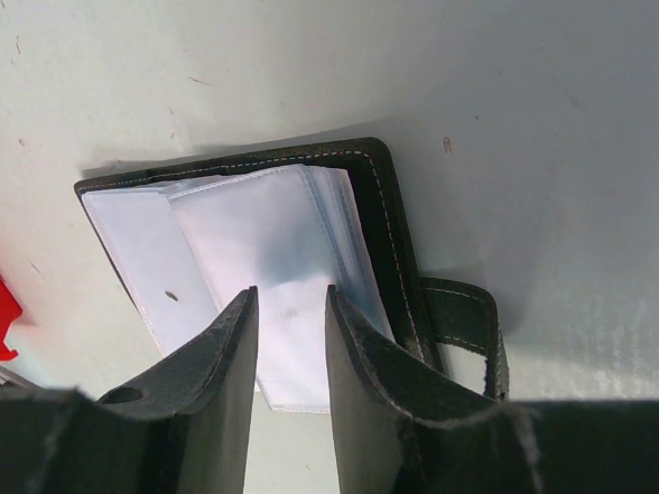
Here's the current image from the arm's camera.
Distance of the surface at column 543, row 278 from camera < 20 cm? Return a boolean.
True
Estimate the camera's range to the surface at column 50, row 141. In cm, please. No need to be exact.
From where the picture was taken, the surface at column 50, row 141 is about 21 cm away.
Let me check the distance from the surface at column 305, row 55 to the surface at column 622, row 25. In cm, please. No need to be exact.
A string stretched from the surface at column 305, row 55 to the surface at column 622, row 25 would measure 7 cm.
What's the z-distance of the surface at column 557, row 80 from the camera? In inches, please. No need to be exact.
In camera coordinates, the surface at column 557, row 80 has a depth of 4 in.
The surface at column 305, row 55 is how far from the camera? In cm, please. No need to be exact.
From the lens, the surface at column 305, row 55 is about 12 cm away.
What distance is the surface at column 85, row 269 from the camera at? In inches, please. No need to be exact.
From the viewpoint of this photo, the surface at column 85, row 269 is 10 in away.
